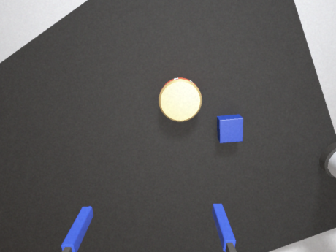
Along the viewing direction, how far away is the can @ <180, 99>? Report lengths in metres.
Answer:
0.364 metres
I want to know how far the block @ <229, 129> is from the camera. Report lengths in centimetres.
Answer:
38.8 centimetres
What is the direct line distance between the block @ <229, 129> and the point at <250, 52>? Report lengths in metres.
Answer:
0.156 metres
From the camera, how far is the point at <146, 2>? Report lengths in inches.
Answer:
13.4 inches
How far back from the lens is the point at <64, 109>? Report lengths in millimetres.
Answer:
417 millimetres
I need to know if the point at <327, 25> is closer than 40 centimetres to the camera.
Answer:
no
